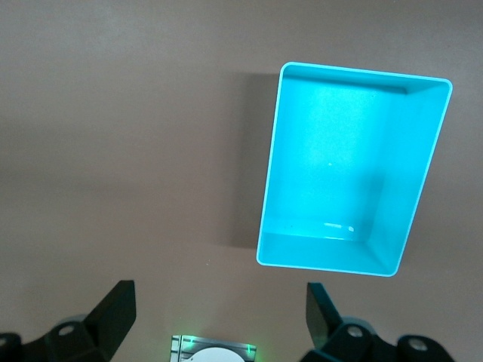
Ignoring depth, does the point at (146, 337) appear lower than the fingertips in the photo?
Yes.
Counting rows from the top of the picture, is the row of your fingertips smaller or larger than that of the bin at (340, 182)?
The row number is larger for the fingertips.
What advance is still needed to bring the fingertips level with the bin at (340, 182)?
Still 38.8 cm.
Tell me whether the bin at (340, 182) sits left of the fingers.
no
